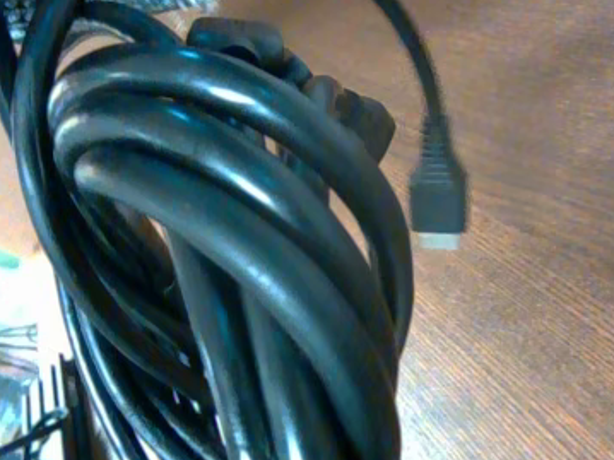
The spot at pixel (601, 57) has a depth from the camera of 28.7 cm.
The spot at pixel (151, 336) has a depth from the camera of 11.3 cm.
The spot at pixel (604, 346) has a depth from the camera of 21.4 cm.
The spot at pixel (565, 368) has a depth from the camera of 22.0 cm.
The spot at pixel (312, 347) has a depth from the camera of 6.8 cm.
The spot at pixel (464, 207) has a depth from the camera of 30.1 cm.
From the viewpoint of this photo, the spot at pixel (484, 113) is 32.7 cm away.
The segment joining the spot at pixel (151, 336) and the spot at pixel (604, 346) has a length of 18.3 cm.
